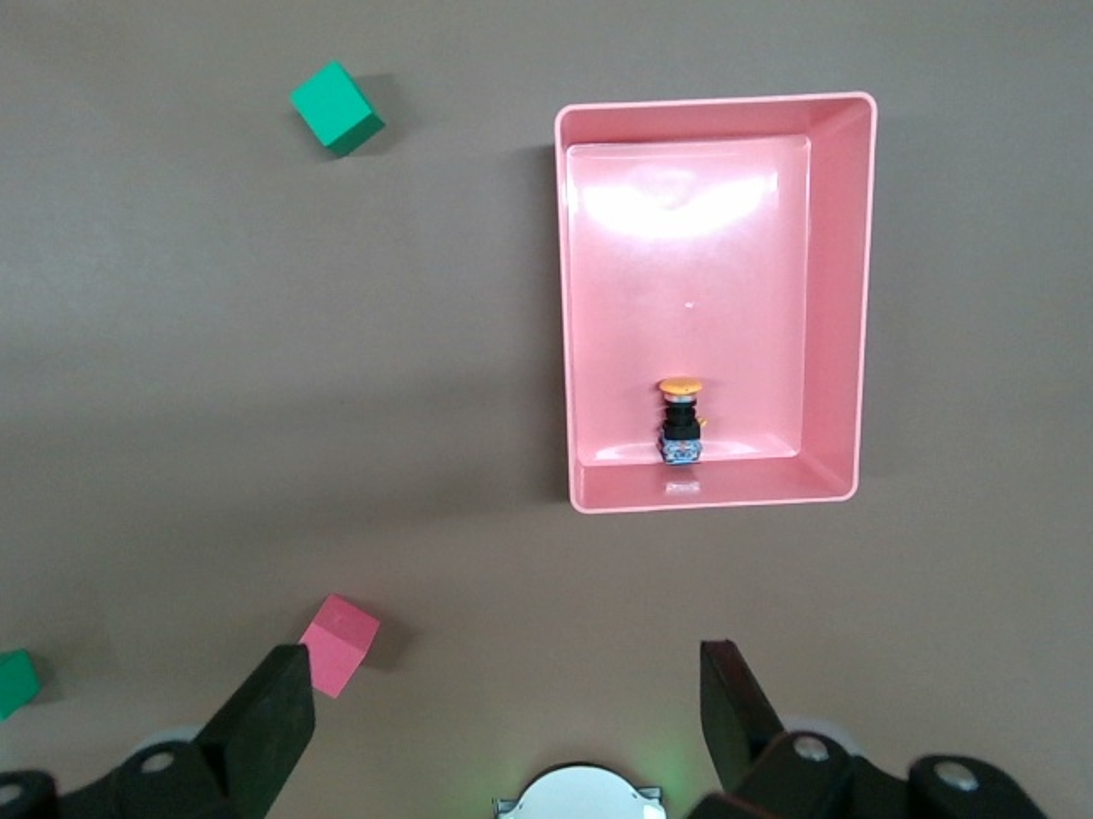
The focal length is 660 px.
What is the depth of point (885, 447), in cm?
65.4
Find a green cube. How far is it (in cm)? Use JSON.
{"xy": [335, 110], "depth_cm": 54.2}
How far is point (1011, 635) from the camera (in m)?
0.702
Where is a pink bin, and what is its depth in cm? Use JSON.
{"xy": [714, 214], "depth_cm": 60.3}
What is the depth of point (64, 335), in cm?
62.9
